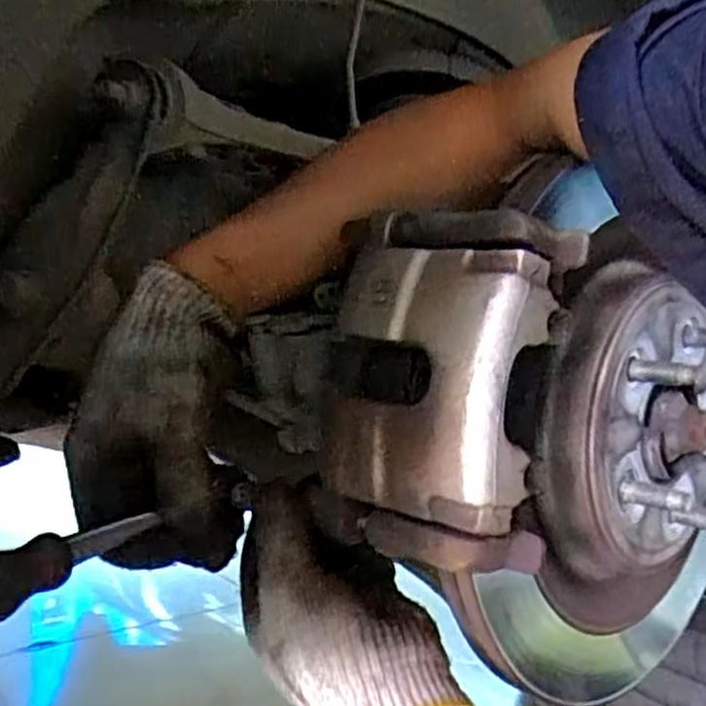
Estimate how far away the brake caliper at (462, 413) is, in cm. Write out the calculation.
Opposite edges: (491, 209), (436, 568)
Physical size: about 16.1 cm
Size in pixels = sqrt((491 - 436)^2 + (568 - 209)^2) = 363 px
Focal length: about 750 px
Distance from the camera = focal length * physical size / size in pixels = 750 * 16.1 / 363 = 33.3 cm
